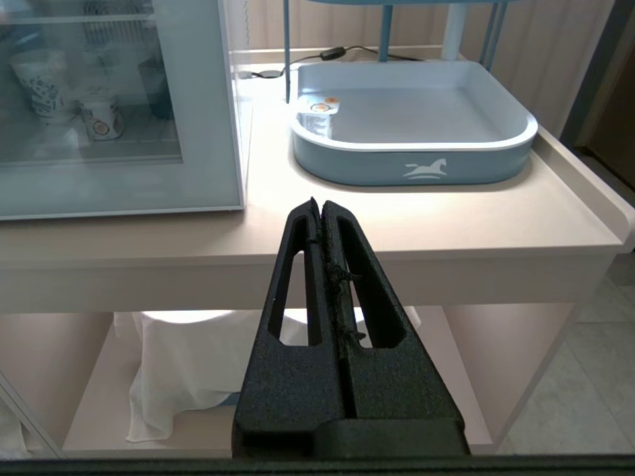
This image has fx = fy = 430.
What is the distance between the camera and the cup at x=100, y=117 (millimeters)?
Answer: Roughly 431 mm from the viewpoint.
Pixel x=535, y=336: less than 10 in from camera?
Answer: no
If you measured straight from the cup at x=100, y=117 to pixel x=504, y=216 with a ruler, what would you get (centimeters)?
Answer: They're about 47.2 cm apart.
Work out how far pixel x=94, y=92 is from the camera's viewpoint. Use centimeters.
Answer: Approximately 41.5 cm.
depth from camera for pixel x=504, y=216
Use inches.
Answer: Around 21.2 in.
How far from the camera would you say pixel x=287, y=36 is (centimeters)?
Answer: Approximately 80.6 cm.
